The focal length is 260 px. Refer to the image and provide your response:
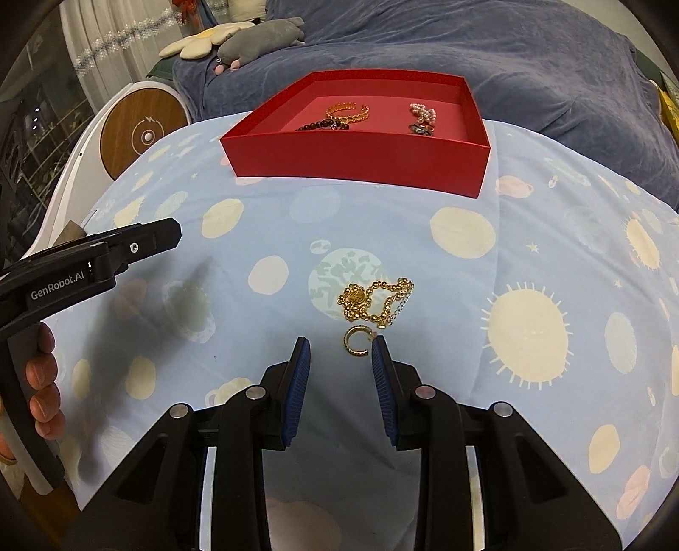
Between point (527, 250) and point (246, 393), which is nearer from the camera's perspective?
point (246, 393)

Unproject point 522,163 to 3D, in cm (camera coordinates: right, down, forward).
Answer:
(19.0, -11.6, 20.4)

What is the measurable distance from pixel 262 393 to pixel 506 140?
0.335 metres

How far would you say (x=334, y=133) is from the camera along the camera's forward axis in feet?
0.593

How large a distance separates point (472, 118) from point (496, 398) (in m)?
0.259

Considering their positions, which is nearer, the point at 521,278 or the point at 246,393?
the point at 246,393

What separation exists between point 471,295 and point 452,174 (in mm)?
96

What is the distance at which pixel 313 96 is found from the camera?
1.163 feet

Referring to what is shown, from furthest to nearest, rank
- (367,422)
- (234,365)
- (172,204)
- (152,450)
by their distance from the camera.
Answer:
(172,204), (234,365), (367,422), (152,450)

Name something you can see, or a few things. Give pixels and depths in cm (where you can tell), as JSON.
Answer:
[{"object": "gold bead chain", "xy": [355, 299]}, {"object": "red open box", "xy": [361, 159], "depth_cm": 19.5}, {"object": "small gold open ring", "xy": [359, 341]}]

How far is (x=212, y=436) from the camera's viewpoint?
0.063 metres

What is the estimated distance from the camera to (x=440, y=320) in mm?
138

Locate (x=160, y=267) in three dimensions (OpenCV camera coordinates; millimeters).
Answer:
(-161, -7, 195)

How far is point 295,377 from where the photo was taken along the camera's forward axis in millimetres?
92

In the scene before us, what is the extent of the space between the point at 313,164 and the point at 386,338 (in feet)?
0.518

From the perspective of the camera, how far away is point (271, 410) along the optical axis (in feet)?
0.241

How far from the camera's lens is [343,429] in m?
0.112

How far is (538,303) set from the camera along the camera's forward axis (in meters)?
0.131
